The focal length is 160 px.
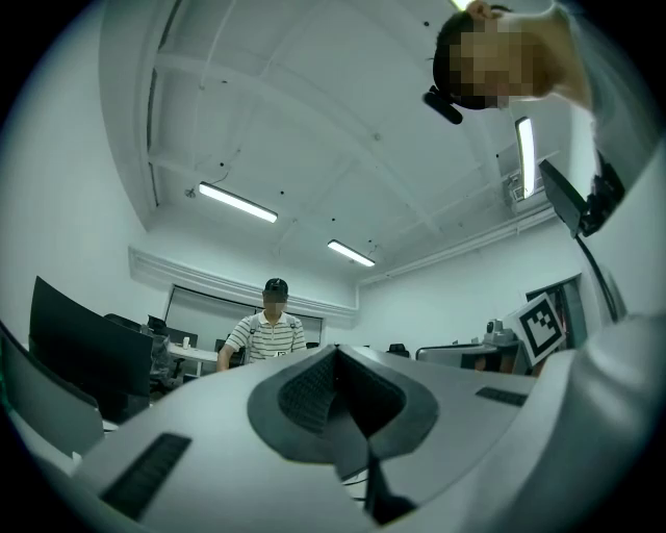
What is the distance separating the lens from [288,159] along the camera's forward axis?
77.42 inches

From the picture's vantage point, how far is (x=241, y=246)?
10.056 feet

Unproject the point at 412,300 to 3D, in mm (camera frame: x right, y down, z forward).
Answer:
(1834, 777, 3404)

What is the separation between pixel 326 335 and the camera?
3993 millimetres

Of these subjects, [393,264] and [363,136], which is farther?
[393,264]

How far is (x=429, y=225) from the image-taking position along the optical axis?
278.1cm

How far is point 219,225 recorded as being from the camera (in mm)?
2853

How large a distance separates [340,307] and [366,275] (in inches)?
49.44

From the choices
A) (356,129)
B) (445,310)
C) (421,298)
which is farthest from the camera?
(421,298)

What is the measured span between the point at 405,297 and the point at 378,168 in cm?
288.9

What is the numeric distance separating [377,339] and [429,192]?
140.85 inches

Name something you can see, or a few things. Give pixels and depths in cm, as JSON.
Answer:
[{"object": "white ceiling", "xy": [342, 125], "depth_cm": 153.8}]

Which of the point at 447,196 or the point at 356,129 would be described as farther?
the point at 447,196

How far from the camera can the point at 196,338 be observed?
206.3cm

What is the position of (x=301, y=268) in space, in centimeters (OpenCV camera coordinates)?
(-79.6, 2.4, 377.2)

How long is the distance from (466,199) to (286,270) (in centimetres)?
396.2

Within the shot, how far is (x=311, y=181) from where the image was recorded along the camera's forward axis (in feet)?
7.55

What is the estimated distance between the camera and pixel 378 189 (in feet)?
7.81
